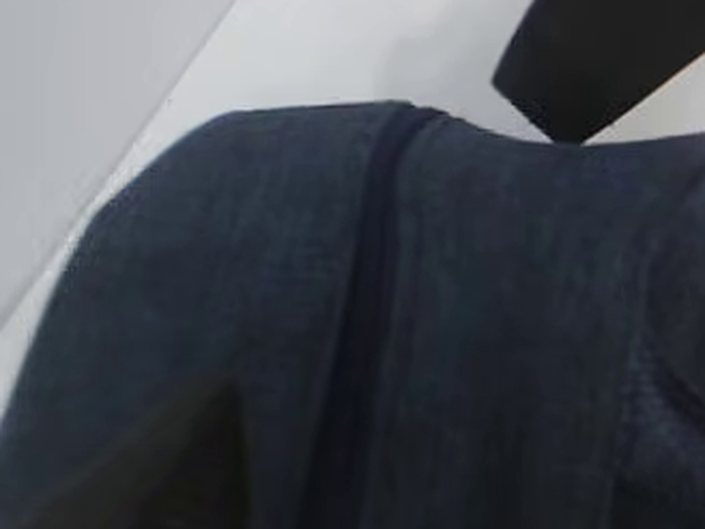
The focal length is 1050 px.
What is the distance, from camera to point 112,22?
1.408 ft

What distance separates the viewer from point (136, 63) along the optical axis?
1.470 ft

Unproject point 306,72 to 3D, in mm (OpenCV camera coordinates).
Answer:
(-19, -78, 427)

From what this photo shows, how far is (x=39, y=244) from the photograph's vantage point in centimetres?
44.7

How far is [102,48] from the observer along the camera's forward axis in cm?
43.2

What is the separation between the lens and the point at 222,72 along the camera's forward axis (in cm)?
44.6

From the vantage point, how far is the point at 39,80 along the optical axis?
0.415 m

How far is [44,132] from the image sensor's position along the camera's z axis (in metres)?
0.430

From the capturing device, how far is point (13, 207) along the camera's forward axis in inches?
17.21

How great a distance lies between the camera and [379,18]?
0.423m
